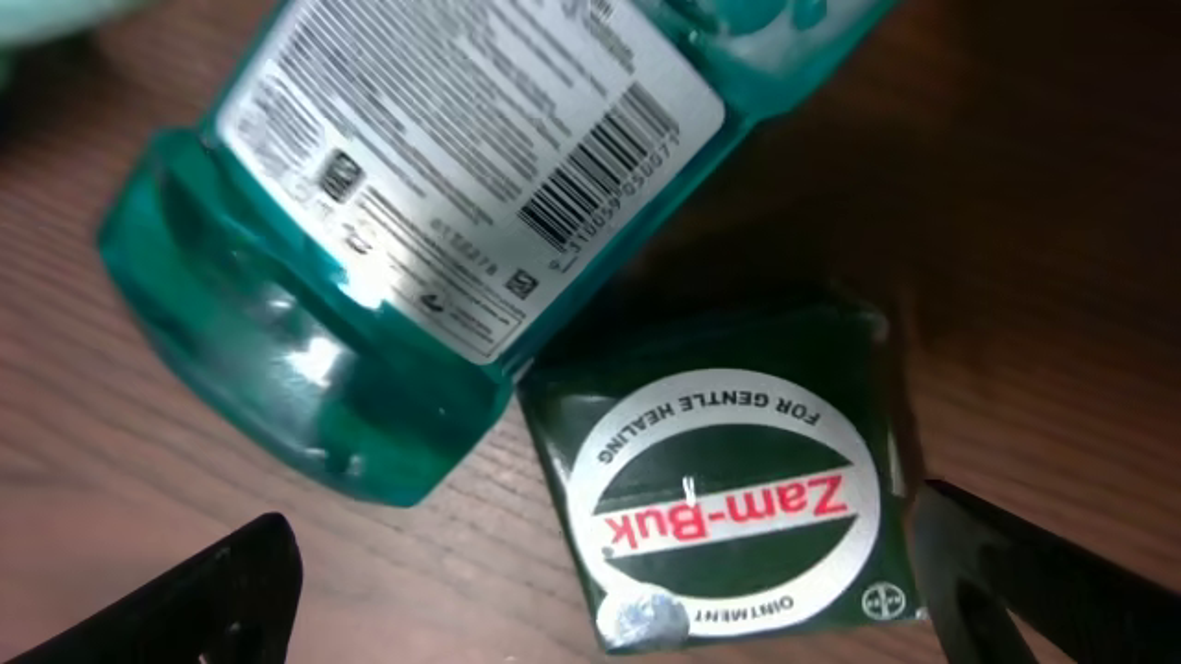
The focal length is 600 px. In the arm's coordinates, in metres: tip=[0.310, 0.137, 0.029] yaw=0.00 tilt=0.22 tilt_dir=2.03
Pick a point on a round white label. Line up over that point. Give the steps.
Round white label: at (718, 489)
Spot straight below the gripper: (592, 504)
Offset right in the picture ~ 0.023 m
Offset up in the picture ~ 0.005 m
Picture right, in the arm's axes = (cos(yaw), sin(yaw)) = (cos(0.00), sin(0.00)) = (1.000, 0.000)
Picture up, in the arm's axes = (-sin(yaw), cos(yaw)) = (0.000, 1.000)
Move = offset right * picture right + offset up * picture up = 0.023 * (1.000, 0.000) + 0.005 * (0.000, 1.000) = (0.023, 0.005) m
Goal = tip + move = (0.310, 0.137) + (0.023, 0.005) = (0.333, 0.142) m
Length of the move = sqrt(0.023**2 + 0.005**2) = 0.024 m
Lined up before moving (within 0.02 m)? 0.024 >= 0.02, so no
